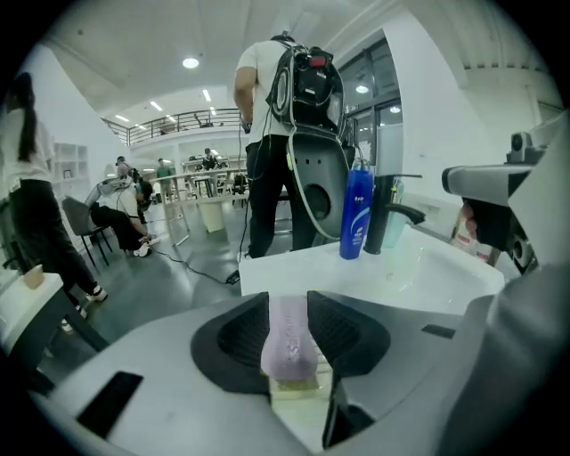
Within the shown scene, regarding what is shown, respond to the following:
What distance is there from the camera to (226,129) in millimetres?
3694

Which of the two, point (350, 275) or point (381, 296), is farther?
point (350, 275)

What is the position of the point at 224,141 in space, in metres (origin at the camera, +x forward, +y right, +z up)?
(3.930, -2.099, 2.959)

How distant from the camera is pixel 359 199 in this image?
21.4cm

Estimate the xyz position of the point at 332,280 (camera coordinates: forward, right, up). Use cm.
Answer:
(21.1, 7.9, -9.1)

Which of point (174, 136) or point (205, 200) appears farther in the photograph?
point (174, 136)

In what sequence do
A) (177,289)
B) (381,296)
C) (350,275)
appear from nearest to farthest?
(381,296), (350,275), (177,289)

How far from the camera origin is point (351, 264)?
0.25m

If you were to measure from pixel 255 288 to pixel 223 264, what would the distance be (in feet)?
3.08

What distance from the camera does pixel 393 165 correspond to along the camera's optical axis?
2393 millimetres

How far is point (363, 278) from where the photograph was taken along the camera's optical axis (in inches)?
8.36

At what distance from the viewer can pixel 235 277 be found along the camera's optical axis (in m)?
0.84

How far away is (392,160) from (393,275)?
3470mm

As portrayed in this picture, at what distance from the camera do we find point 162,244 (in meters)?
1.21

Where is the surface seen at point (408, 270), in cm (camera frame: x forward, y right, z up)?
(21.8, 25.8, -9.1)

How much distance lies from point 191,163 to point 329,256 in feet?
17.51

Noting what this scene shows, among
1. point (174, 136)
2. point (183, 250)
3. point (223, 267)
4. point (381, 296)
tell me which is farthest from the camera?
point (174, 136)

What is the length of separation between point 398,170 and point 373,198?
3.29m

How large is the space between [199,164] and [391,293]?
5395 millimetres

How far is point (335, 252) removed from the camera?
11.06 inches

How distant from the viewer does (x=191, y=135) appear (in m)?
3.37

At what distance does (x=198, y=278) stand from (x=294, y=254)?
0.91 metres

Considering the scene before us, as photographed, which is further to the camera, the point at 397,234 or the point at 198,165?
the point at 198,165
